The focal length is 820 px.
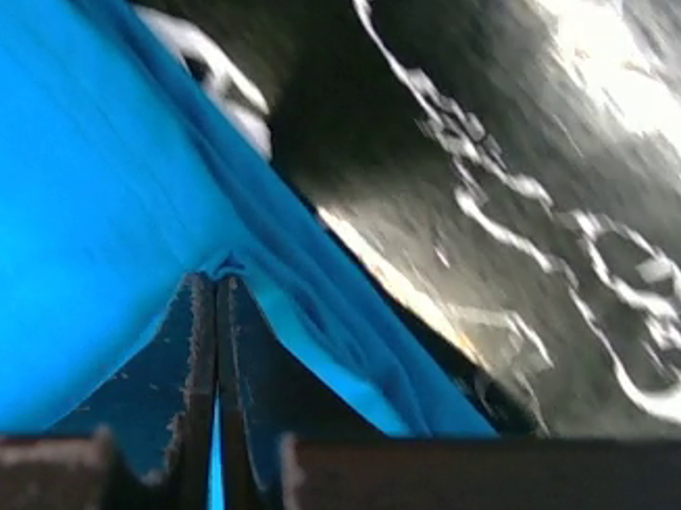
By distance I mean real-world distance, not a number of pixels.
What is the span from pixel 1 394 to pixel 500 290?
0.120 metres

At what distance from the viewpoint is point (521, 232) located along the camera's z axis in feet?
0.525

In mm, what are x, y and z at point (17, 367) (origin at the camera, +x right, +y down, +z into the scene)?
(-77, 27, 188)

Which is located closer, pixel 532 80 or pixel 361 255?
pixel 532 80

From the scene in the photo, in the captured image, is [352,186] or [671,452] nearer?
[671,452]

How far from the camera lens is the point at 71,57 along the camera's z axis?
0.144 m

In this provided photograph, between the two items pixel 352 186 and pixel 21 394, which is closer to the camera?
pixel 352 186

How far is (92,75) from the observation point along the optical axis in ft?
0.480

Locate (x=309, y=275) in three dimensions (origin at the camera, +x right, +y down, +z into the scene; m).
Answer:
(-0.007, 0.004, 0.165)

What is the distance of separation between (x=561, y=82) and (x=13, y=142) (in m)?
0.104

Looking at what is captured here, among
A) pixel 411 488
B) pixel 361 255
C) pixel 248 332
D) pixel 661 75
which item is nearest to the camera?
pixel 411 488

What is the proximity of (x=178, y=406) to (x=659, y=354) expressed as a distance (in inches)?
4.54

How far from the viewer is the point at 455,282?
0.549 ft

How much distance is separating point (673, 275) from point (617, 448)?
0.443 ft

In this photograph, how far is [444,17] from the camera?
140mm

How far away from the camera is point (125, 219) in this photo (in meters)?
0.163

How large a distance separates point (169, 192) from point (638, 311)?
93mm

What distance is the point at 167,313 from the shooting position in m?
0.123

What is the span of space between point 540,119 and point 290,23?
47 millimetres

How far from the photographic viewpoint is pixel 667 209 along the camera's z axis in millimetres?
155

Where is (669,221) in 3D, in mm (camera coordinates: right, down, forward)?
(59, -6, 156)

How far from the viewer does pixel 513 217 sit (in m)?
0.159

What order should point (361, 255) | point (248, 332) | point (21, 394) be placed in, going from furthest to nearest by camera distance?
point (21, 394), point (361, 255), point (248, 332)
